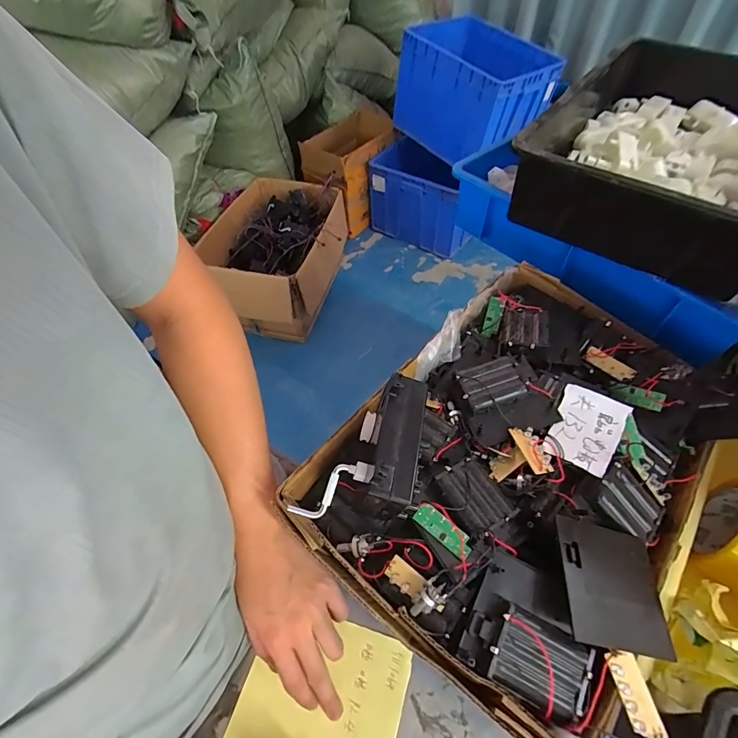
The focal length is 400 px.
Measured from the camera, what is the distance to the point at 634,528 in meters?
0.32

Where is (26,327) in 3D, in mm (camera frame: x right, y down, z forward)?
(-166, -20, 196)

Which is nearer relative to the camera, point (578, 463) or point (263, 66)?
point (578, 463)

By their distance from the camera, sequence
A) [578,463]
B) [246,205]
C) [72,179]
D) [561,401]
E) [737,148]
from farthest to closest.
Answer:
1. [246,205]
2. [737,148]
3. [561,401]
4. [578,463]
5. [72,179]

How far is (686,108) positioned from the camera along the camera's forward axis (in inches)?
23.28

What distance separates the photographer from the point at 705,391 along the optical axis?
0.40 meters

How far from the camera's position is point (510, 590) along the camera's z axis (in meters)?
0.29

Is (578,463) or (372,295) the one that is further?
(372,295)

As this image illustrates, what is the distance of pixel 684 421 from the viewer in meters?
0.39

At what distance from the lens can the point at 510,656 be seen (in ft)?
0.86

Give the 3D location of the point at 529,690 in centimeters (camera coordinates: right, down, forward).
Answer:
(10.1, 20.3, 25.5)

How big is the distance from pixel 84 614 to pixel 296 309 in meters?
1.30

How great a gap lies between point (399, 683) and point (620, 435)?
0.983 ft

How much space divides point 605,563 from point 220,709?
1.153ft

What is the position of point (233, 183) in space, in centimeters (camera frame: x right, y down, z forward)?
(-59.5, -81.7, 177.9)

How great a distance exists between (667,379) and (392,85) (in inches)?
85.57

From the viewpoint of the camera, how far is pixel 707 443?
38.6cm

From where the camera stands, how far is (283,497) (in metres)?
0.33

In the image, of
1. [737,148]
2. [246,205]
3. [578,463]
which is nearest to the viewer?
[578,463]

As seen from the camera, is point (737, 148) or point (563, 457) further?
point (737, 148)

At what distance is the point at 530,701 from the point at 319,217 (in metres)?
1.79

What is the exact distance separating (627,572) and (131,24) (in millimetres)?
1808

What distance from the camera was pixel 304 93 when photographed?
211.2cm
